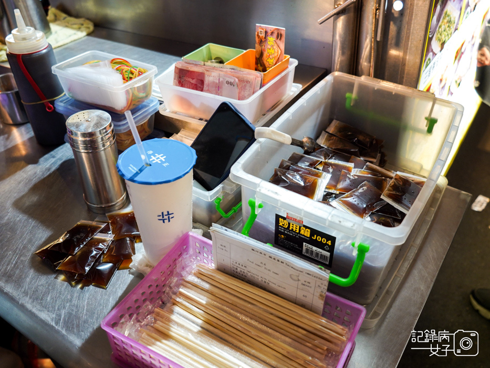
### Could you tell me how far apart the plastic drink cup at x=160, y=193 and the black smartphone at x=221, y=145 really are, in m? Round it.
0.19 m.

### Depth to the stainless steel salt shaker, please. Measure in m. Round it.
0.78 m.

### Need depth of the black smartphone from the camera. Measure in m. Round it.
0.81 m.

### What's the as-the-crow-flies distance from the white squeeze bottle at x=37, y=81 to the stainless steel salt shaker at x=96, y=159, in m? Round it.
0.21 m.

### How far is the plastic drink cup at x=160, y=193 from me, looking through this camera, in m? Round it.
0.65 m.

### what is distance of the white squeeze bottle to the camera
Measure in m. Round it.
0.90 m.

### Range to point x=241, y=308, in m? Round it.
0.69 m.

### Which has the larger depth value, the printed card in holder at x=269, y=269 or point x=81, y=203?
Point x=81, y=203.

